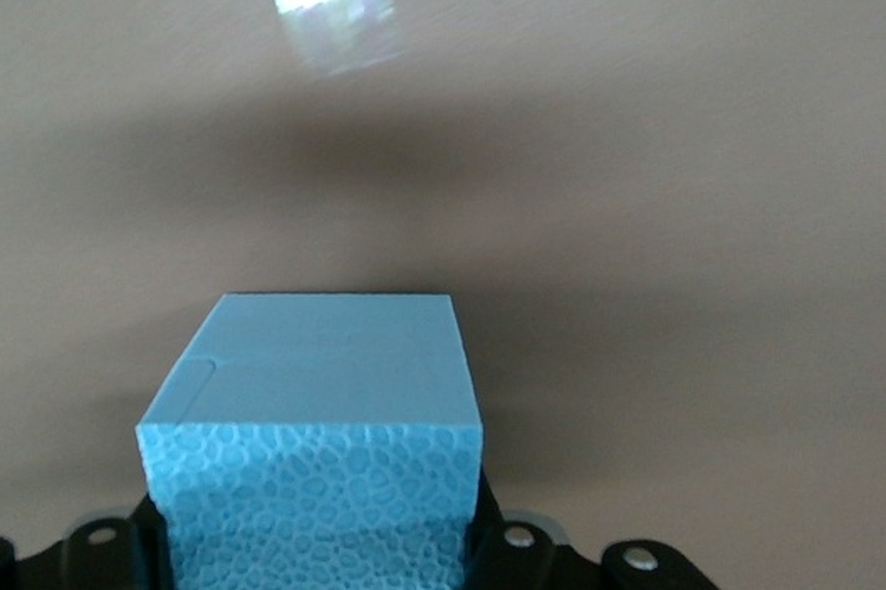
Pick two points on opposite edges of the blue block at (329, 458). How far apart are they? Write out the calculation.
Physical size ≈ 6.2 cm
Edge pixels: (143, 458), (480, 458)
Apparent size = 480 - 143 = 337 px
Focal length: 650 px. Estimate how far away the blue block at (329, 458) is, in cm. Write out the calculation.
Distance from the camera = focal length × physical size / apparent size = 650 × 6.2 / 337 = 12.0 cm
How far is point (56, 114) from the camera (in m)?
0.159
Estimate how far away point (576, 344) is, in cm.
17.3
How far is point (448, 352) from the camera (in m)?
0.146
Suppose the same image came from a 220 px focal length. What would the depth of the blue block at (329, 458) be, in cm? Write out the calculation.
Distance from the camera = focal length × physical size / apparent size = 220 × 6.2 / 337 = 4.0 cm
